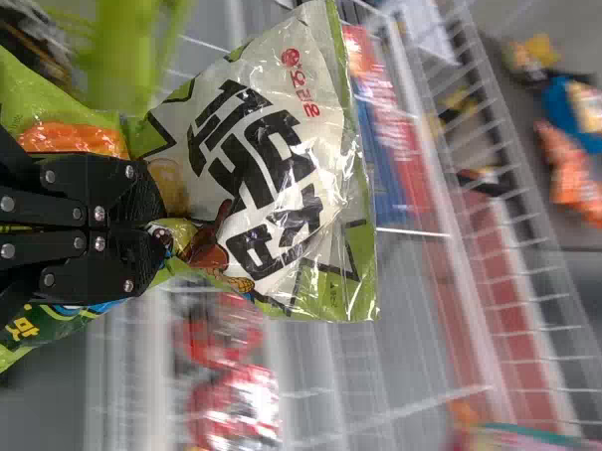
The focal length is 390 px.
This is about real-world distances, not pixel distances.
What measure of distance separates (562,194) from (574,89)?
46.1cm

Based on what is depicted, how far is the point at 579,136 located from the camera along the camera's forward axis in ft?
4.274

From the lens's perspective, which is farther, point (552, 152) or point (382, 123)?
point (552, 152)

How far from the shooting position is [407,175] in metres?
0.474

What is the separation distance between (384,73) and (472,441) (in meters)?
0.428

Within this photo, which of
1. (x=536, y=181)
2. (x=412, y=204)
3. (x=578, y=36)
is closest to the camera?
(x=412, y=204)

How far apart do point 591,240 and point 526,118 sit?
1.366 feet

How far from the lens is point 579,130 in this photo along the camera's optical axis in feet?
4.244

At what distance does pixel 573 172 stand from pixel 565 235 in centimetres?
23.1

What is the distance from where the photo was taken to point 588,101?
131.0cm

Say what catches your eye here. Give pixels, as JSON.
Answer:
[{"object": "rack", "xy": [468, 308]}]

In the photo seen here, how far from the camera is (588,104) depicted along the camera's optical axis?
1303 millimetres

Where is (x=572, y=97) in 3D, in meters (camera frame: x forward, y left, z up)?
(1.309, -0.912, 0.431)

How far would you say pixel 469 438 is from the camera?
0.310 meters

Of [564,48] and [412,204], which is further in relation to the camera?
[564,48]

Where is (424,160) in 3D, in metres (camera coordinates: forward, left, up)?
(0.490, -0.154, 0.082)

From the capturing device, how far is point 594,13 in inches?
56.12

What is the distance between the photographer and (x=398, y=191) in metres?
0.465
